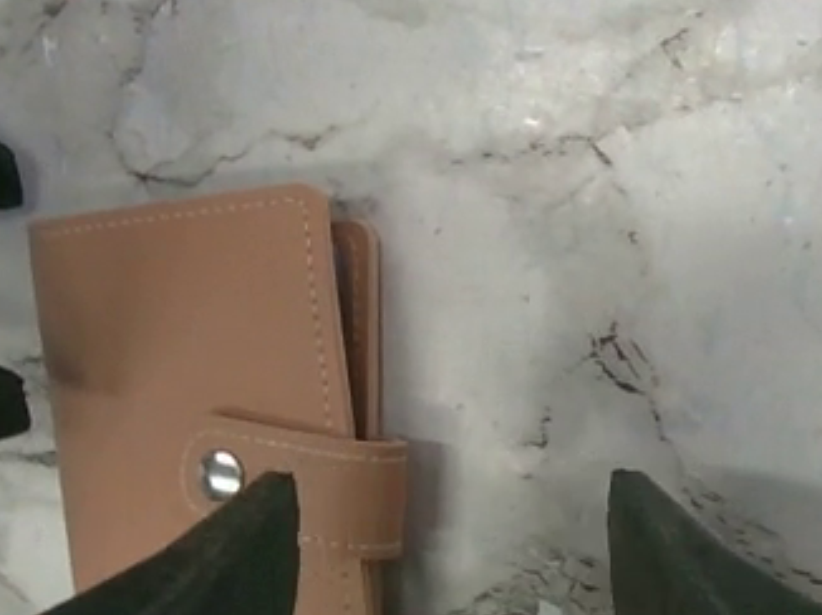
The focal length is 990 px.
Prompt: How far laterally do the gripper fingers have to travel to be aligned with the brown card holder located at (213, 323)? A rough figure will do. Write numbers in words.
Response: Left: five centimetres.

